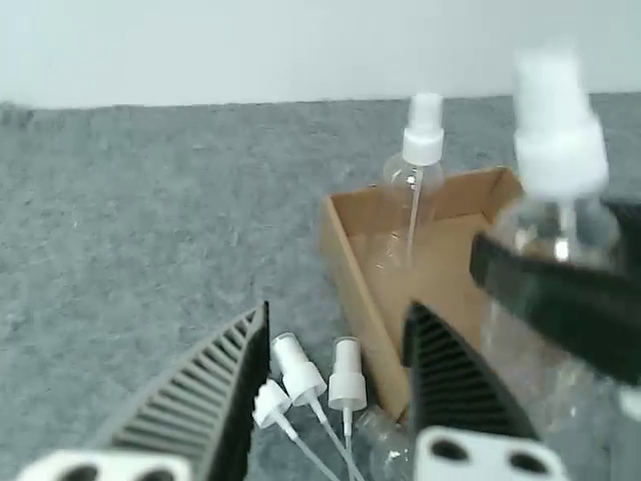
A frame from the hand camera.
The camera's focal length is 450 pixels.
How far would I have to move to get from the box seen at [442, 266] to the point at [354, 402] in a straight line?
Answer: 17.2 centimetres
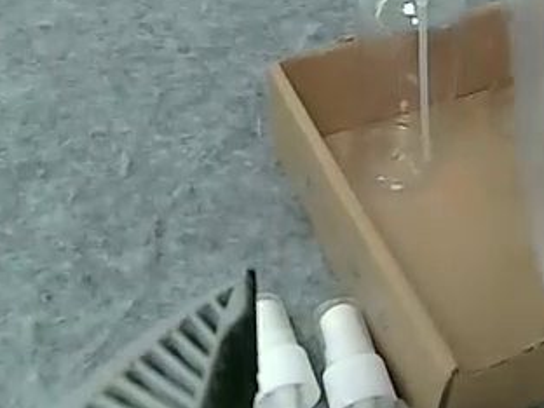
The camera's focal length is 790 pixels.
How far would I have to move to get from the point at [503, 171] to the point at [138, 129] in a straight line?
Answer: 17.2 centimetres
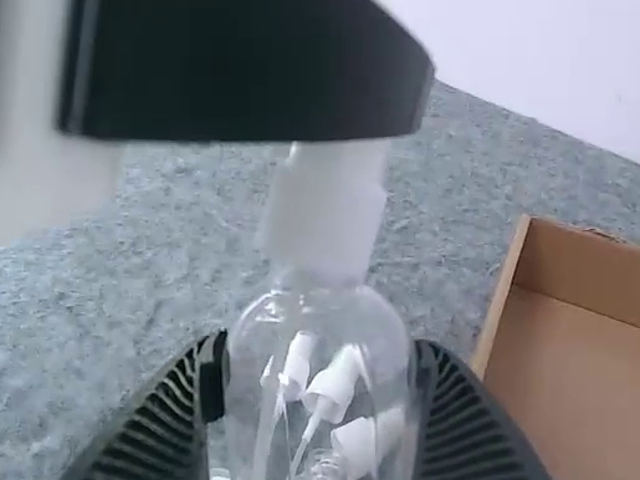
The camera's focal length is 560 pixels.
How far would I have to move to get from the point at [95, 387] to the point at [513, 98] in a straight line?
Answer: 46.9 centimetres
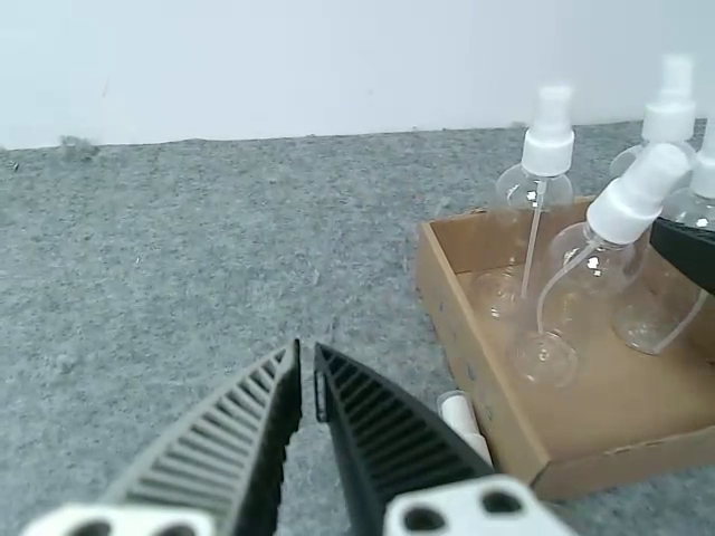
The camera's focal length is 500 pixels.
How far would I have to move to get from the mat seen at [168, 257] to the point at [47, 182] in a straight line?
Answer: 15.7 centimetres
